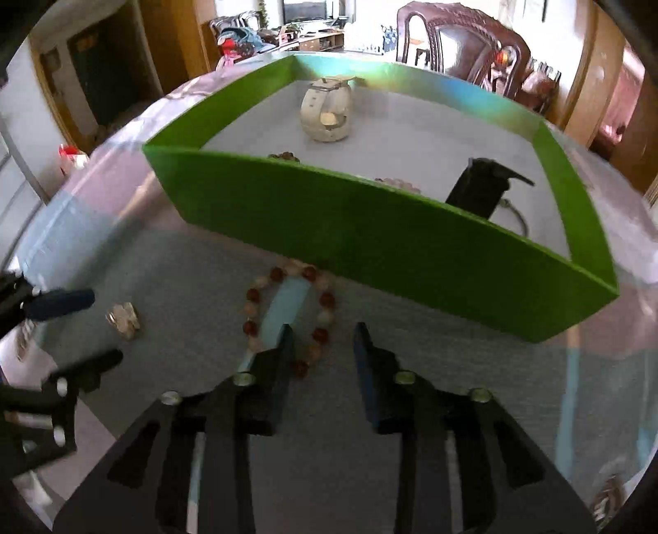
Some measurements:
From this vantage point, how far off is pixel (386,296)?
5.5 inches
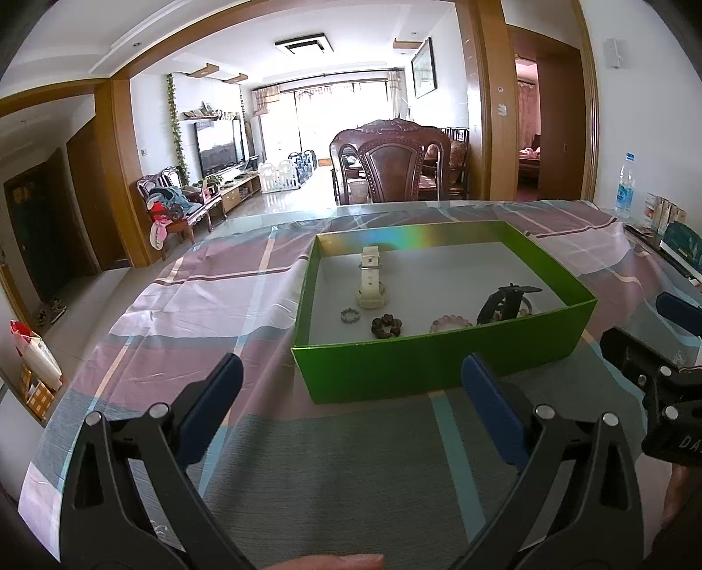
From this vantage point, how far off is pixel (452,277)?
14.1 inches
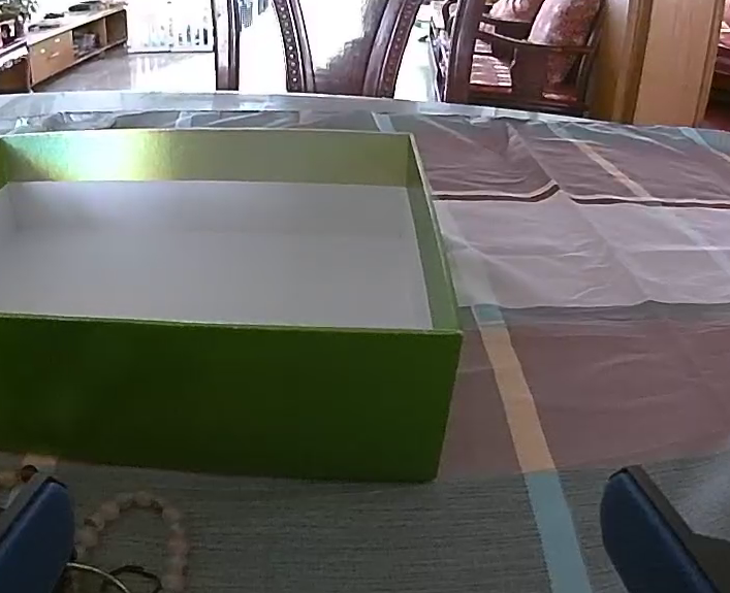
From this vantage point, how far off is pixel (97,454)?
9.3 inches
